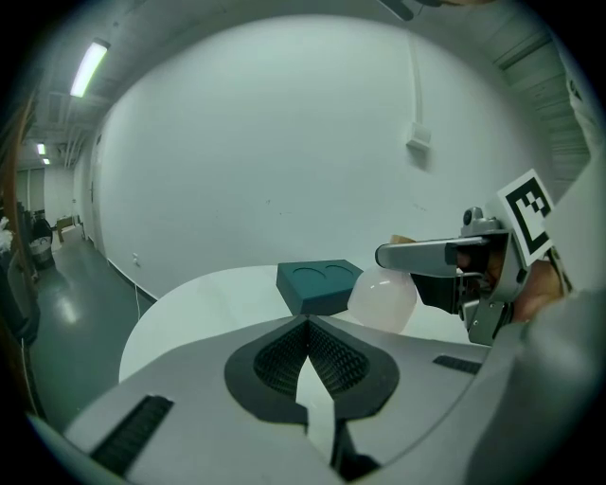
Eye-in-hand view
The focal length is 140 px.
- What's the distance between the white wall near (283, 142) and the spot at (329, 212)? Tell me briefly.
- Somewhere around 32.2 cm.
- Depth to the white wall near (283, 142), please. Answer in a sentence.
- The depth is 47.1 cm.
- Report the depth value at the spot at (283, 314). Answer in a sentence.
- It's 29.8 cm away.
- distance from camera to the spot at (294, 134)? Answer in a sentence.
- It's 45.9 cm away.
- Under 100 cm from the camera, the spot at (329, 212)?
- Yes
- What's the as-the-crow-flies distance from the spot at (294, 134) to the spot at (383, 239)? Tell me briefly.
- Just about 52.7 cm.
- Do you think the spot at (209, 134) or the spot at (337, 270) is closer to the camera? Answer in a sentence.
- I'd say the spot at (337, 270).
